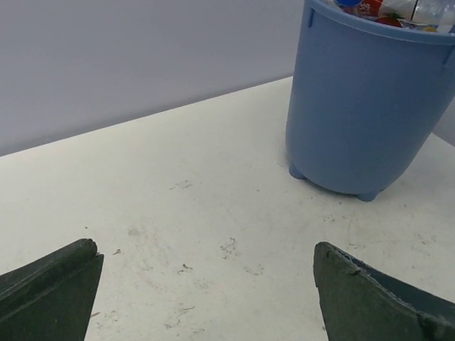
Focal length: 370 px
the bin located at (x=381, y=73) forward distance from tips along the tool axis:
29.5 centimeters
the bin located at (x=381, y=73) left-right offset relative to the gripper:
right by 18.6 centimeters
